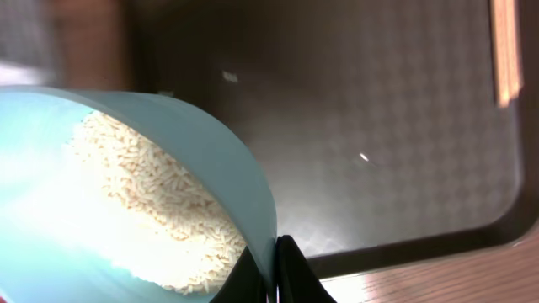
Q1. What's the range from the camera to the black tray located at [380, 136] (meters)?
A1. 0.223 m.

